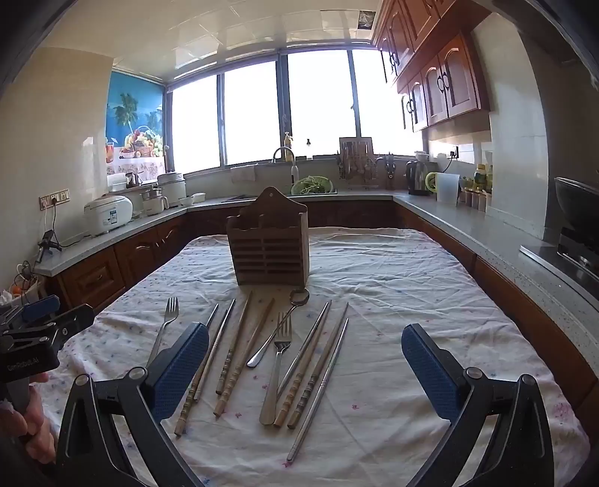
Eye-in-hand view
Depth ordering question: the surface at (331, 134) in front of the surface at (333, 220) relative to the camera? Return a boolean. Answer: false
In this picture, how far from the camera is the surface at (228, 96) (metres)? No need to be exact. Answer: 1.9
Please report the distance between the lens and the surface at (236, 398). (in metres) No need to be exact. Answer: 0.2
